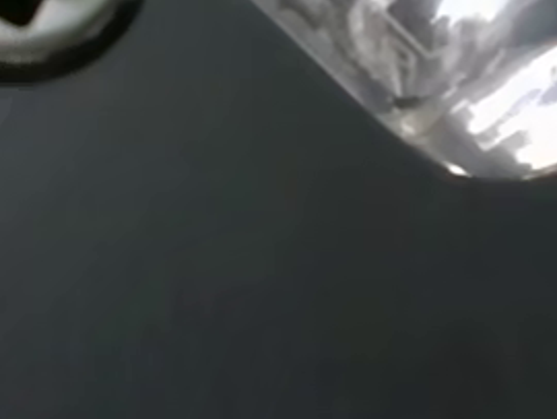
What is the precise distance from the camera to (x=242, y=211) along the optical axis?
0.335 meters

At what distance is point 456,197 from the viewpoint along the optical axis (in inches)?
11.31

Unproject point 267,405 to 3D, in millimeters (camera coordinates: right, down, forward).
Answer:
(-2, 41, 268)

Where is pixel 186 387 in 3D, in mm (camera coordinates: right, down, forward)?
(-21, 41, 289)

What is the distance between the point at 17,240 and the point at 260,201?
0.339 feet

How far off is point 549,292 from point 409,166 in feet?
0.222

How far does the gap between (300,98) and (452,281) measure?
0.113 meters

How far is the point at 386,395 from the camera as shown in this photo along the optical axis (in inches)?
9.87

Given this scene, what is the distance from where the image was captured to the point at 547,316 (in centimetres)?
24.3

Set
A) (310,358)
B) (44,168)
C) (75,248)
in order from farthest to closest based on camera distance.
(44,168)
(75,248)
(310,358)

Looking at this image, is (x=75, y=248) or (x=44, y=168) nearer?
(x=75, y=248)

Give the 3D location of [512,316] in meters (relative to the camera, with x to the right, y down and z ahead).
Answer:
(0.045, 0.021, 0.248)

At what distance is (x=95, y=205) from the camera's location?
0.387 metres

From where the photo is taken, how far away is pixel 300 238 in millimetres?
309

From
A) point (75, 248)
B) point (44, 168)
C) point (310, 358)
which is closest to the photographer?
point (310, 358)

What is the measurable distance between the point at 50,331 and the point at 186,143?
0.249 ft

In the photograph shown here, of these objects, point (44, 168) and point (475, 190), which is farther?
point (44, 168)

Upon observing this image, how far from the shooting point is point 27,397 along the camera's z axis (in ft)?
1.061

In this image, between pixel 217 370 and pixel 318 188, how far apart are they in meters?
0.060

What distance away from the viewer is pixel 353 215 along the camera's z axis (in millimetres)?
304

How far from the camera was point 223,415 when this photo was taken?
273mm
